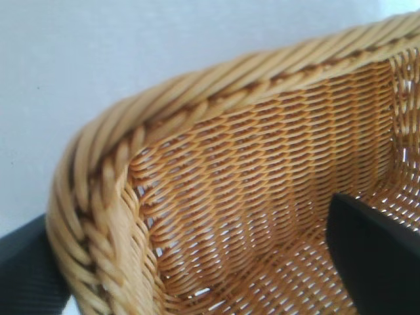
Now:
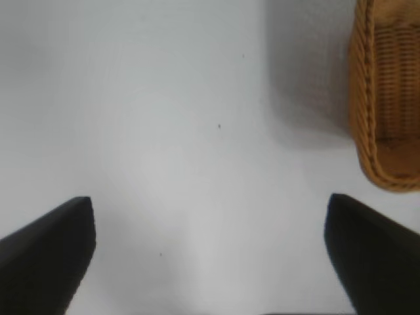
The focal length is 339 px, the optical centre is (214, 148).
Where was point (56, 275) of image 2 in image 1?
on the gripper
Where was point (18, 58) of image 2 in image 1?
out of view
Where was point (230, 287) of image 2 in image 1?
out of view
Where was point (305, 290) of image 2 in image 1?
out of view
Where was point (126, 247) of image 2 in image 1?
out of view
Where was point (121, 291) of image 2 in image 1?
out of view
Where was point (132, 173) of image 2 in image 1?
out of view
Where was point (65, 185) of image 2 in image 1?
out of view
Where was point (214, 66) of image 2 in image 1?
out of view
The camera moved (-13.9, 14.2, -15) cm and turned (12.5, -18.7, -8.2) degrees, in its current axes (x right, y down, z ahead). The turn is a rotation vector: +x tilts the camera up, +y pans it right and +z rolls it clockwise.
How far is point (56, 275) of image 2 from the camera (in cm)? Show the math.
Same point in image 1: it moves with the camera, so can't triangulate
Estimated depth ≈ 9.7 cm
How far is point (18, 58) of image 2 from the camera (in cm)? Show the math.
Same point in image 1: out of view, so can't triangulate
Estimated depth ≈ 34.6 cm
